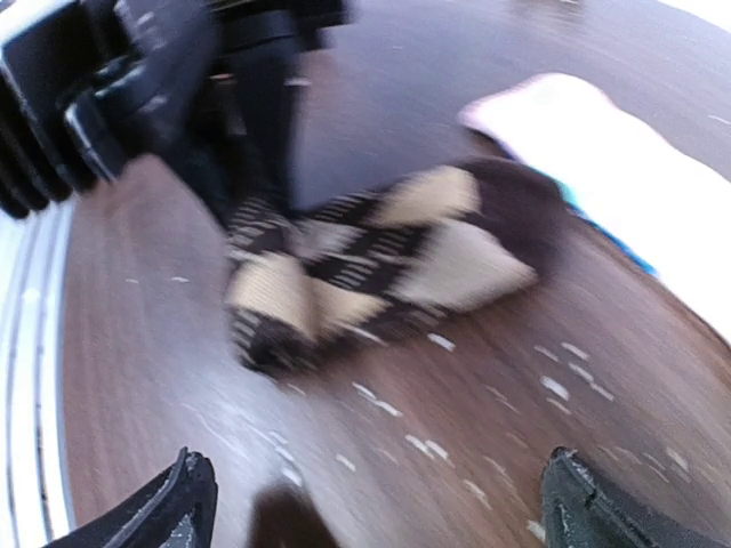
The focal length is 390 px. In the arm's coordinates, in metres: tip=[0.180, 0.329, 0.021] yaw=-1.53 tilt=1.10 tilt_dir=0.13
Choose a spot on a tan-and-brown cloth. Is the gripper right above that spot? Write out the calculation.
Tan-and-brown cloth: pixel (377, 265)
Spot straight below the gripper: (386, 485)
Offset right in the image ≈ -0.001 m
Offset up in the image ≈ 0.079 m
Image right, in the arm's axes = (cos(yaw), sin(yaw)) = (cos(-1.53), sin(-1.53)) = (0.041, -0.999)
Image up, in the arm's axes = (-sin(yaw), cos(yaw)) = (0.999, 0.041)
Move = offset right × image right + offset up × image up = -0.001 × (0.041, -0.999) + 0.079 × (0.999, 0.041) = (0.079, 0.004) m
New position = tip + move = (0.180, 0.329) + (0.079, 0.004) = (0.259, 0.333) m
Distance to move = √(0.079² + 0.004²) = 0.079 m
Lined up (within 0.02 m)? 0.079 ≥ 0.02, so no
